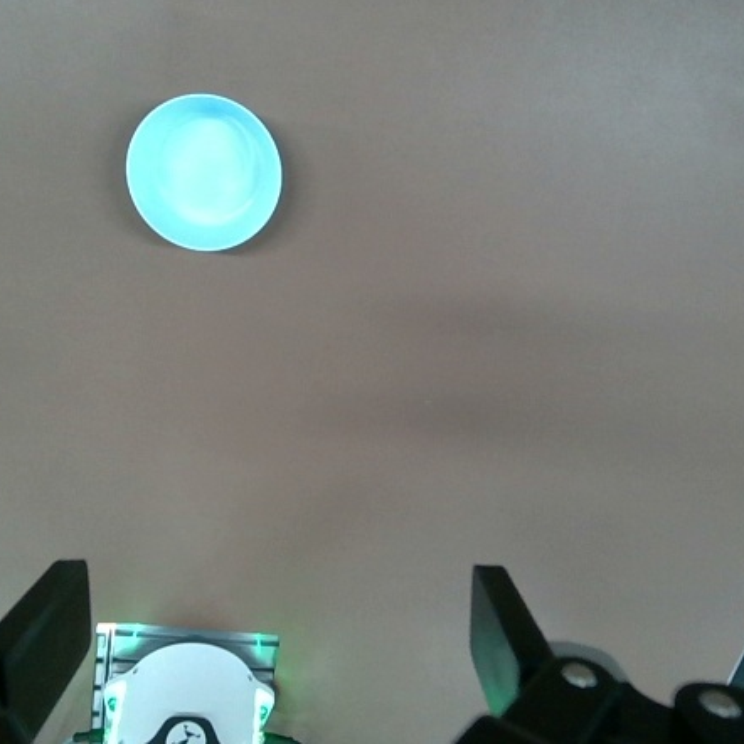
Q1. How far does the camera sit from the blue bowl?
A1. 54.3 cm

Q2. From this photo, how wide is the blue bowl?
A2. 12.0 cm

